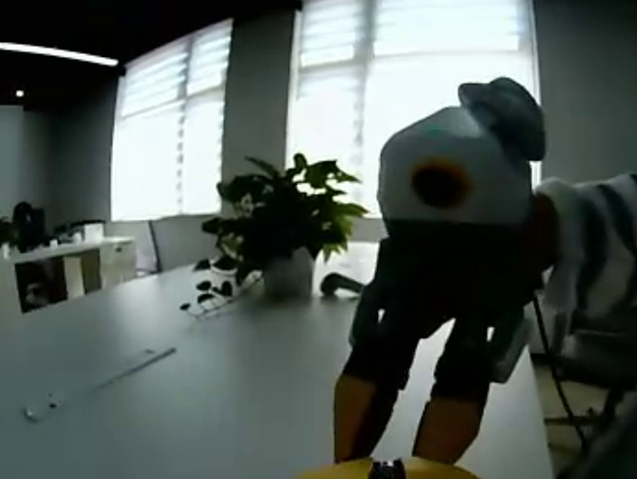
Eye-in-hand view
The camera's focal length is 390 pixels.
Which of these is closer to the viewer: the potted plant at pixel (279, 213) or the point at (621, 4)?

the potted plant at pixel (279, 213)

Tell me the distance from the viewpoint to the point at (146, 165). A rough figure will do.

roughly 376 cm

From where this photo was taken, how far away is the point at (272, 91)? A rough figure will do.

roughly 292 cm

